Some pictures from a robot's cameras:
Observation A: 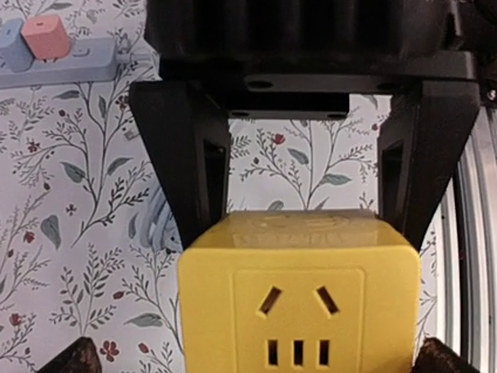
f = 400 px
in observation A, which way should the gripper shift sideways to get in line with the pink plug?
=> left
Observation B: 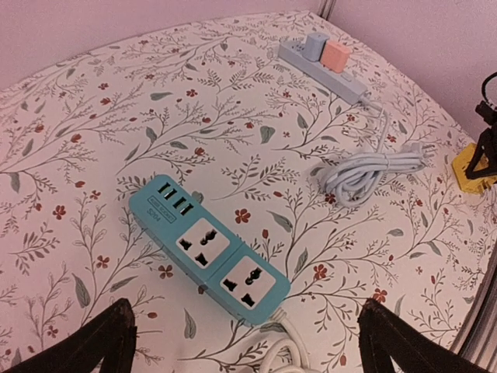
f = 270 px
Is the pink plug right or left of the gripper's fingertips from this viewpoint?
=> right
